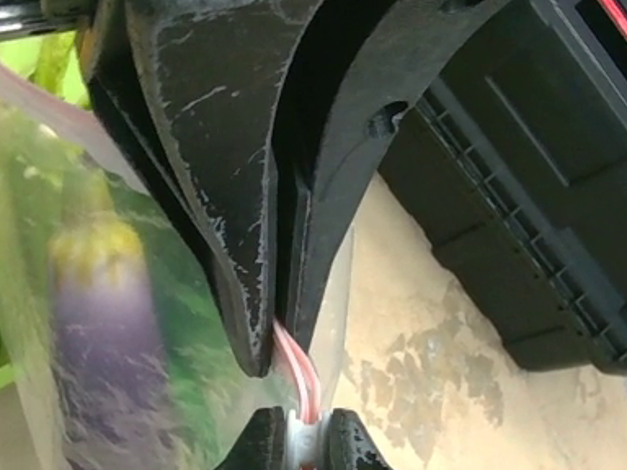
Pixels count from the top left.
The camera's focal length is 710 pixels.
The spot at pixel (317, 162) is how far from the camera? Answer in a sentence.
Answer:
Looking through the camera, the spot at pixel (317, 162) is about 12.2 cm away.
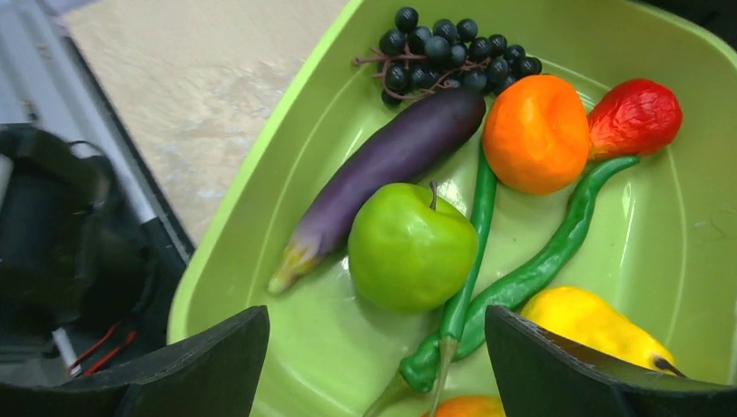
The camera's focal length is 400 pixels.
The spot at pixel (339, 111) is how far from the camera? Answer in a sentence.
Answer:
Looking through the camera, the spot at pixel (339, 111) is about 30.1 cm away.
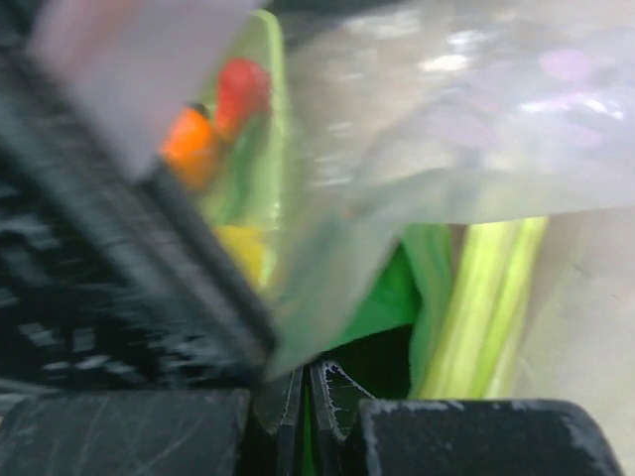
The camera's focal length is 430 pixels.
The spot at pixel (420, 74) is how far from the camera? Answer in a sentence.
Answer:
Looking through the camera, the spot at pixel (420, 74) is about 36.0 cm away.
